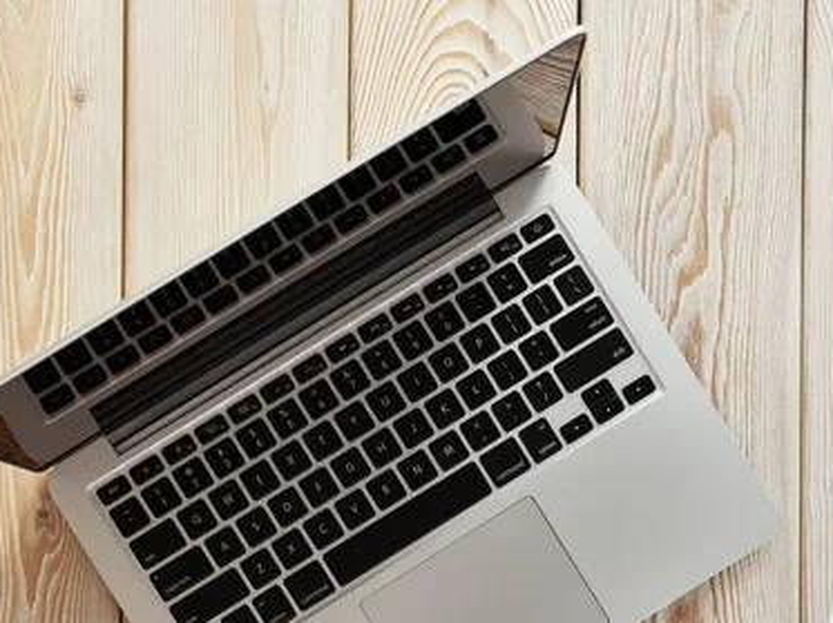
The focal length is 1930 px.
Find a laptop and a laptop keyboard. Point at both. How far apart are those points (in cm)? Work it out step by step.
Laptop: at (383, 458), depth ≈ 96.1 cm
Laptop keyboard: at (371, 443), depth ≈ 96.0 cm
Difference in the image plane ≈ 0.9 cm
Depth difference = 96.1 − 96.0 = 0.1 cm
Distance = √(difference in the image plane² + depth difference²) = √(0.9² + 0.1²) = 0.9 cm
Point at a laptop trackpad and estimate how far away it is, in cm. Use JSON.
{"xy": [485, 615], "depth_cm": 97.0}
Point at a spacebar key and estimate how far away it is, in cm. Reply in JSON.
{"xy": [407, 525], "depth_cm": 96.3}
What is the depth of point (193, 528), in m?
0.955
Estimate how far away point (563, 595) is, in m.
0.973
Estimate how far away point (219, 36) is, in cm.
100.0
